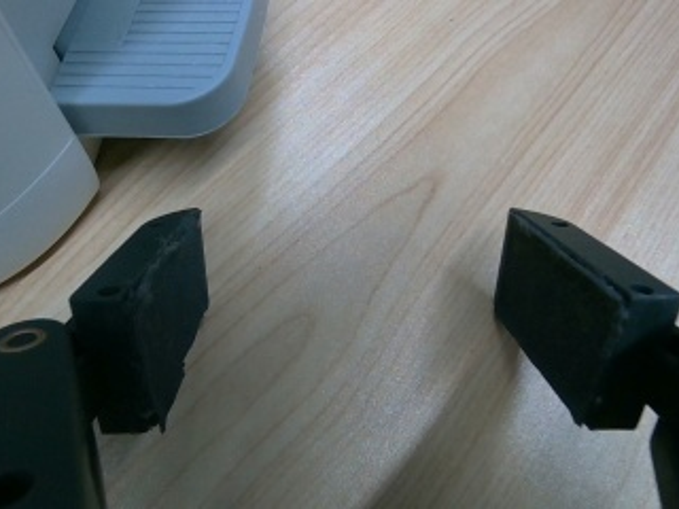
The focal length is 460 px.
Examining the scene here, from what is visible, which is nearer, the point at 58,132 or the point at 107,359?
the point at 107,359

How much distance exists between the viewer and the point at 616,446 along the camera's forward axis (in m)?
0.096

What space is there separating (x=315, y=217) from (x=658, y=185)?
0.092m

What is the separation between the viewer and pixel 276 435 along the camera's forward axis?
0.309 ft

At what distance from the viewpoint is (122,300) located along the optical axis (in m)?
0.065

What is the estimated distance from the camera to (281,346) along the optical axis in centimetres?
10.2

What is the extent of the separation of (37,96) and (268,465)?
83 mm

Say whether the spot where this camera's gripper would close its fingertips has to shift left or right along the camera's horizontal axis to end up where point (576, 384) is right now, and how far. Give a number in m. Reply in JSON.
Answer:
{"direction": "right", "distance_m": 0.037}

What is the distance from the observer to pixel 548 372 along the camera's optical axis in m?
0.081

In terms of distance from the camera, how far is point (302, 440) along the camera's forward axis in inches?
3.71

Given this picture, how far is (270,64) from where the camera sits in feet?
0.452

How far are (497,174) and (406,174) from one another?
2.4cm

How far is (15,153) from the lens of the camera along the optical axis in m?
0.084

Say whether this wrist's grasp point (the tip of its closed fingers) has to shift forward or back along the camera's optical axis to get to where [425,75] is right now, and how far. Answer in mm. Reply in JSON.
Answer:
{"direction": "forward", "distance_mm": 31}

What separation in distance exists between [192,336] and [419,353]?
49 millimetres

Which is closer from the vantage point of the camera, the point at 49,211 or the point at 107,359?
the point at 107,359

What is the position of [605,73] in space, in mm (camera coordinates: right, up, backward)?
(81, 55, -142)

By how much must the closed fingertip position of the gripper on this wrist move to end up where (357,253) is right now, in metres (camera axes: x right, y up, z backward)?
(0.004, -0.004, -0.005)

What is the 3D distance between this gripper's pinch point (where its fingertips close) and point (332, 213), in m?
0.011

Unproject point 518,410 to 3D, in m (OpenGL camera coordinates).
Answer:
(0.038, -0.033, -0.099)

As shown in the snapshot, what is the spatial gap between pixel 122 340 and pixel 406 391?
0.059 m

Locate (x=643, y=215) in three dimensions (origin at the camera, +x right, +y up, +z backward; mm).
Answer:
(78, 10, -120)

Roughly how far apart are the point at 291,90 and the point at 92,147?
57mm

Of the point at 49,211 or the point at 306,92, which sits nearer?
the point at 49,211

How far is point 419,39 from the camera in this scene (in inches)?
5.71

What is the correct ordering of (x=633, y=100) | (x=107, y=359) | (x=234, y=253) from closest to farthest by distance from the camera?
(x=107, y=359) < (x=234, y=253) < (x=633, y=100)

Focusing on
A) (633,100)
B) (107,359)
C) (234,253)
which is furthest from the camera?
(633,100)
